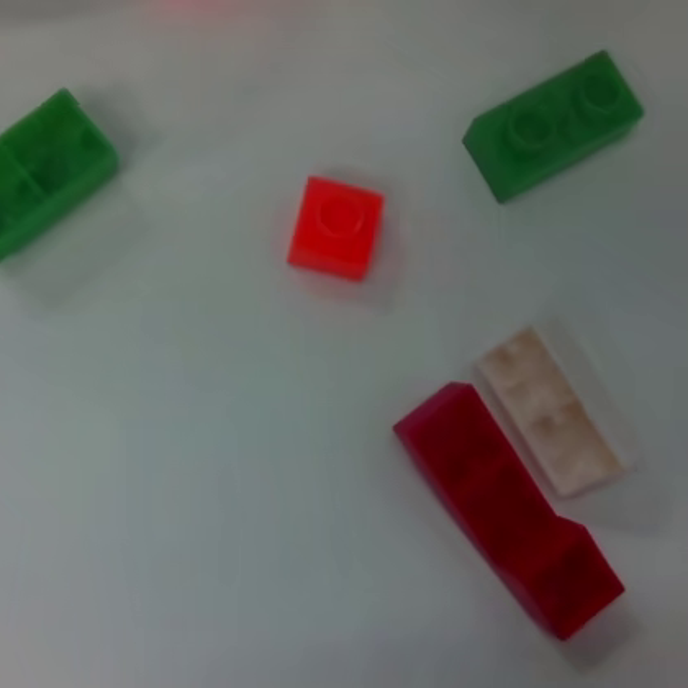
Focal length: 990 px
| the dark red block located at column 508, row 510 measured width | 1.6 cm |
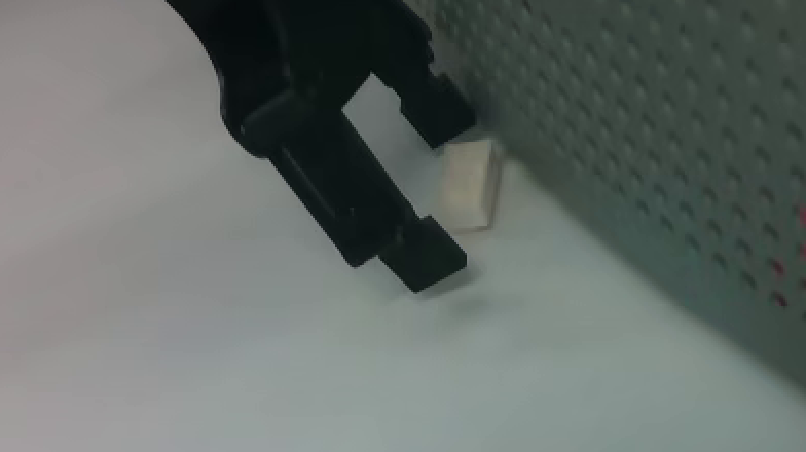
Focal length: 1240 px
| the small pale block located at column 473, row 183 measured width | 1.9 cm |
